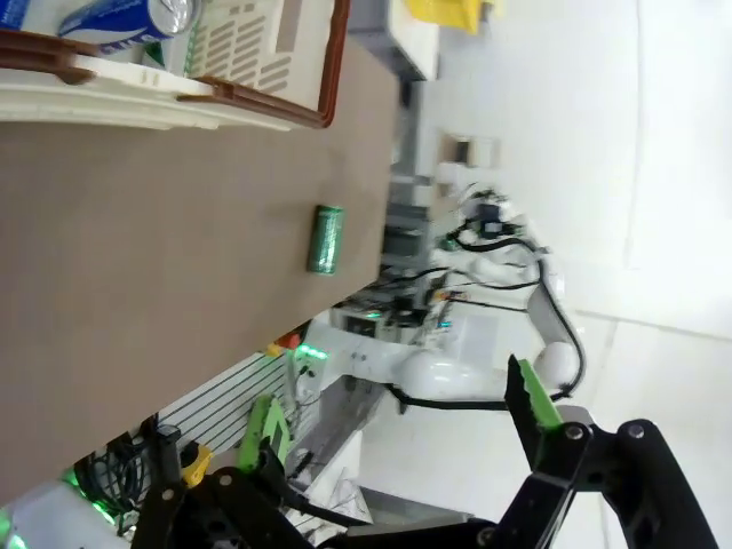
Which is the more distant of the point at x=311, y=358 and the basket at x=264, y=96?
point at x=311, y=358
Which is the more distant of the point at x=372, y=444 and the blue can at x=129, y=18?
point at x=372, y=444
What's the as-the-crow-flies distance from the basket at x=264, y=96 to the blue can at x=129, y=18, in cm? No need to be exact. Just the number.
12
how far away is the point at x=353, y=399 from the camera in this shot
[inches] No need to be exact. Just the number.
157
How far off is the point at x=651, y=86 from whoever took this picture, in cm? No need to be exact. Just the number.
313
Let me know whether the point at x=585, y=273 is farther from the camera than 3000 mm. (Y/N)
Y
